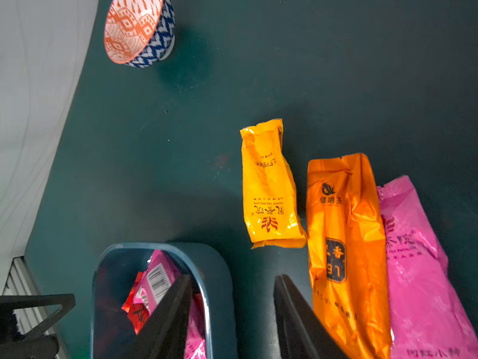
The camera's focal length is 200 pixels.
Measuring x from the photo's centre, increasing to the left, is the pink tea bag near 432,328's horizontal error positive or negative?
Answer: Negative
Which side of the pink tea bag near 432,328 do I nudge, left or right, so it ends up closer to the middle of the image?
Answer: Right
